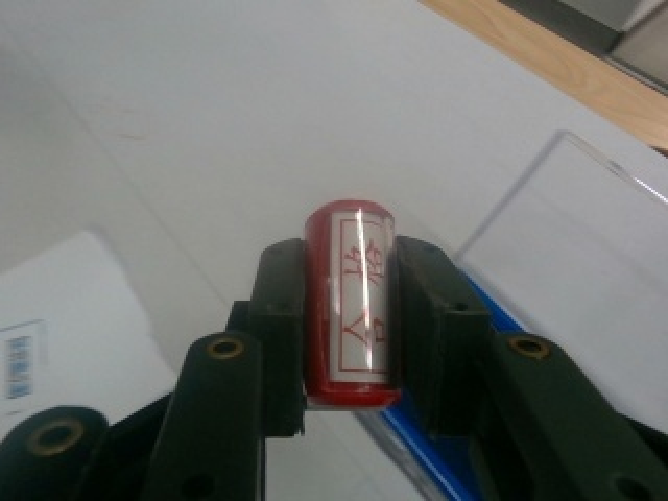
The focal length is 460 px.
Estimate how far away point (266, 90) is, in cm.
32.8
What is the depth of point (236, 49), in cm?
35.2
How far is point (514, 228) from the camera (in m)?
0.27
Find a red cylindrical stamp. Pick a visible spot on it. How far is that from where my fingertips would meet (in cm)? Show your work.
Where the fingertips would meet: pixel (344, 276), depth: about 11.2 cm
Red cylindrical stamp: pixel (349, 226), depth: about 9.6 cm
Ahead = object depth - fingertip depth = 9.6 - 11.2 = -1.6 cm
Right of the fingertips: about 0.0 cm
Down from the fingertips: about -1.1 cm
Straight-line distance = sqrt(ahead^2 + right^2 + down^2) = sqrt((-1.6)^2 + 0.0^2 + (-1.1)^2) = 1.9 cm
